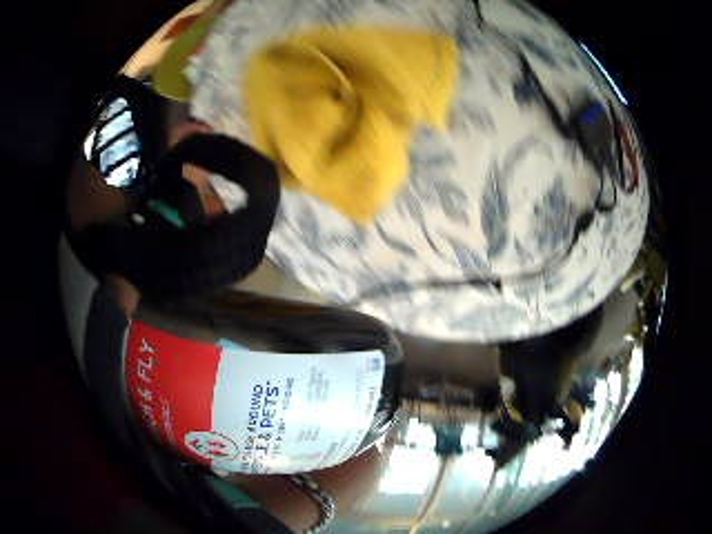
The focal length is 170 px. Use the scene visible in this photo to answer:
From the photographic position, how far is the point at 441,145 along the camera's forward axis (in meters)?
0.110

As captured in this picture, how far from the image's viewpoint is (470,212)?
0.132 meters

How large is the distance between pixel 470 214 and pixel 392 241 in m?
0.081

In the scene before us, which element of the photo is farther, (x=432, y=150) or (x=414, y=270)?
(x=414, y=270)

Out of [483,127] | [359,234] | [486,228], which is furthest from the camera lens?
[359,234]

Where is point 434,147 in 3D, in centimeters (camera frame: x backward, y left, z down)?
(-11.3, -5.9, -8.8)

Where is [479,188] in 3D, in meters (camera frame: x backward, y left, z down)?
(-0.117, -0.100, -0.059)

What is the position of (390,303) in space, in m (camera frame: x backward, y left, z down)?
(-0.230, -0.041, 0.066)

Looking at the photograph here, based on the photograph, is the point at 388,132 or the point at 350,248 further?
the point at 350,248

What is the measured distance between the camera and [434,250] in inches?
6.44

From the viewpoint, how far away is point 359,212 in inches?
5.87

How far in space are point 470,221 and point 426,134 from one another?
85 mm

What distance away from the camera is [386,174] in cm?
11.4

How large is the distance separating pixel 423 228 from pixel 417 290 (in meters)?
0.083

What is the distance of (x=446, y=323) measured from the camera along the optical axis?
218 millimetres

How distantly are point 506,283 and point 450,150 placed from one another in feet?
0.515

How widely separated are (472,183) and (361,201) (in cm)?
9.7

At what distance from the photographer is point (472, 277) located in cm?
16.4

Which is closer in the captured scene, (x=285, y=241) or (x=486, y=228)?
(x=486, y=228)

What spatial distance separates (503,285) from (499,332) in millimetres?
102

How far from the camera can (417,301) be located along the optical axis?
0.212 m

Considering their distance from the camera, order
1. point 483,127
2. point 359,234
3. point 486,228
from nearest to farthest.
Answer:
point 483,127 → point 486,228 → point 359,234

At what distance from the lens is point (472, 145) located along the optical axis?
0.330 feet
